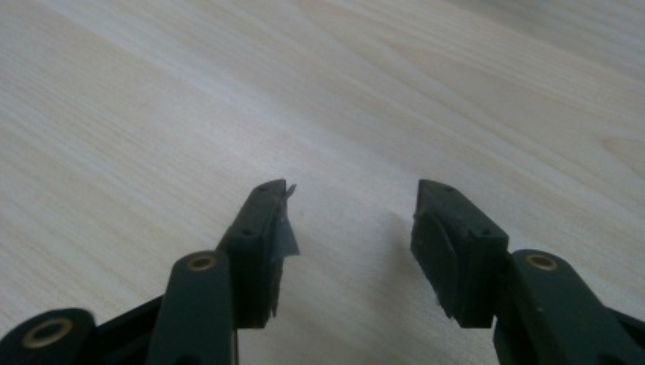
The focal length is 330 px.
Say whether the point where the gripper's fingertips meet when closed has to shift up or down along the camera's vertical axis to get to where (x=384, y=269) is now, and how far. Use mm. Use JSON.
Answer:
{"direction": "down", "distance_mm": 24}

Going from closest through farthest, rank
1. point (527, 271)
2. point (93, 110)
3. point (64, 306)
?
point (527, 271) < point (64, 306) < point (93, 110)

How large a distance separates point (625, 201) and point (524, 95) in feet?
0.179

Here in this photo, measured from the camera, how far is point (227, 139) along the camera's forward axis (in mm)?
134

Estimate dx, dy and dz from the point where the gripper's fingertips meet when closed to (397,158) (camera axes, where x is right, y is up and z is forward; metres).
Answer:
(0.021, 0.016, 0.018)

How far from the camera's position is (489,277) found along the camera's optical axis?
69mm

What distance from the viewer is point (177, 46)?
0.149 m

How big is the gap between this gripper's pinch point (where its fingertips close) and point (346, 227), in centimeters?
1.4

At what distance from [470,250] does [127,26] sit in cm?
17.1

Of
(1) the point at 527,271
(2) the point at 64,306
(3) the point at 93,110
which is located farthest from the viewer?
(3) the point at 93,110

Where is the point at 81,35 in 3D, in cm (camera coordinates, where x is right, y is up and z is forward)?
(-11.1, 6.8, 15.1)

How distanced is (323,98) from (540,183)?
92 millimetres

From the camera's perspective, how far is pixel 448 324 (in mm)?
111

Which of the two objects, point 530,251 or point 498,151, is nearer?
point 530,251

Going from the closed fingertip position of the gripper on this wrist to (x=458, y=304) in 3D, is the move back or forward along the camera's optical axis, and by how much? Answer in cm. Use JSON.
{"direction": "back", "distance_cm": 4.0}

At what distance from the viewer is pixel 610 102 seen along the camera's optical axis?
136 millimetres

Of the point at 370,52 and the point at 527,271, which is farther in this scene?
the point at 370,52

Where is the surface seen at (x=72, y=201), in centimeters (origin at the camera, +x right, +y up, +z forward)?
(-9.6, -0.7, 12.6)

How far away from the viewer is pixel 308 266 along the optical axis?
11.7cm

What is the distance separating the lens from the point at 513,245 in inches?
4.66

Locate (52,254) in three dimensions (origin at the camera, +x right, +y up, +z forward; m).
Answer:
(-0.099, -0.027, 0.120)

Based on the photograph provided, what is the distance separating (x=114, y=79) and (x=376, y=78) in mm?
114

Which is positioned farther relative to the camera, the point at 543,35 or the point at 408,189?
the point at 543,35

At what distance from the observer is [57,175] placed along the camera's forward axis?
0.130m

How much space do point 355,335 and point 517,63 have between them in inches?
5.18

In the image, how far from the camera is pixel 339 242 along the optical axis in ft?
0.393
